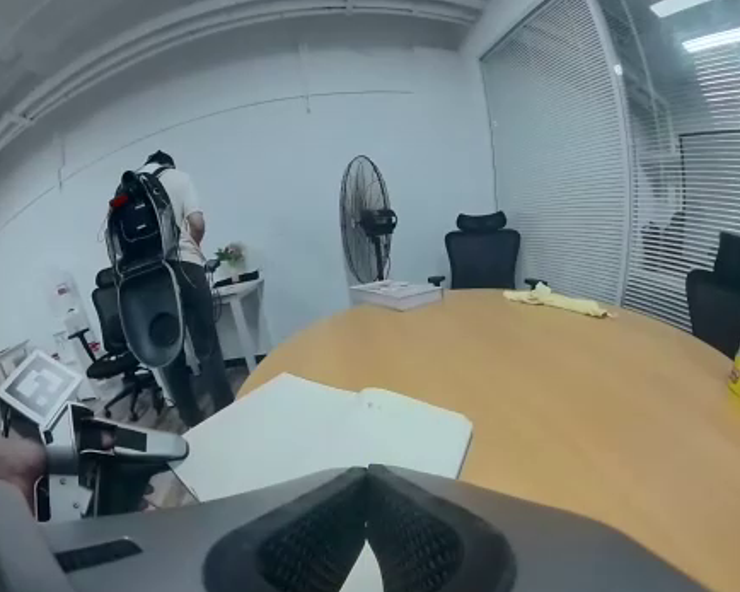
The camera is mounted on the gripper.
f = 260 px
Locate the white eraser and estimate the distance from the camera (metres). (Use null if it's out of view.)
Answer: null
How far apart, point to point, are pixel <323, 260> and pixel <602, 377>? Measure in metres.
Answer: 1.95m
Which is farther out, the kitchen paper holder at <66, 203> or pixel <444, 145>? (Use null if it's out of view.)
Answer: null
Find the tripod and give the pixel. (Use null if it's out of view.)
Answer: null
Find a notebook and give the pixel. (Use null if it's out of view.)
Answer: <321, 427>
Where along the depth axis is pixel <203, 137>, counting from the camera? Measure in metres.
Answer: 1.72m
